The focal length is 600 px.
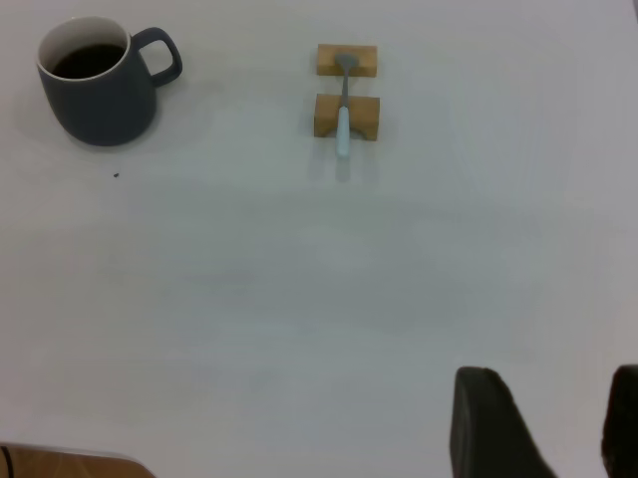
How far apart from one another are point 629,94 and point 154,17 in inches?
19.81

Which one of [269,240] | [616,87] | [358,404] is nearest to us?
[358,404]

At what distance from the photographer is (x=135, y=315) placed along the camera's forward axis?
0.491m

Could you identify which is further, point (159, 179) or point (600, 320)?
point (159, 179)

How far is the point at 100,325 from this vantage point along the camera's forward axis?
0.486m

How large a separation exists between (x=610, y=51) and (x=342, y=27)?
28.5 centimetres

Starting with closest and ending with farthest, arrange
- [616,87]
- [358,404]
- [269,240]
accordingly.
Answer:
[358,404], [269,240], [616,87]

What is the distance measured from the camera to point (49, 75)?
1.645 ft

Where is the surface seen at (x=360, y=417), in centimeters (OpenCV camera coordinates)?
(3.4, 12.9, 45.2)

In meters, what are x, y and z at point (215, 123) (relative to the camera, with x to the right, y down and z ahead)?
(-0.096, -0.117, 0.592)

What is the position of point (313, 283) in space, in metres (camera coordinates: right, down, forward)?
(-0.001, 0.033, 0.507)

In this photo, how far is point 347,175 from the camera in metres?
0.563

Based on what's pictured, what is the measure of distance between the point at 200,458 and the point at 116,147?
30.0cm

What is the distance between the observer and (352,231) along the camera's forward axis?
1.749 feet

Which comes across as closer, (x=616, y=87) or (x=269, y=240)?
(x=269, y=240)

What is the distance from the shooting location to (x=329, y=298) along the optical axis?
500 mm

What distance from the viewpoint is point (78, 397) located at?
0.457 metres

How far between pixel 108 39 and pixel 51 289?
0.750 ft

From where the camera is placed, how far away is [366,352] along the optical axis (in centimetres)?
47.7

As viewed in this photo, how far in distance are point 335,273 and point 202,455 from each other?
177 mm

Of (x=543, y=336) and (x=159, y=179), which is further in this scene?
(x=159, y=179)

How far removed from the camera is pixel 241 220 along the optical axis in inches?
21.13

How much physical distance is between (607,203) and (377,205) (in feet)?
0.680
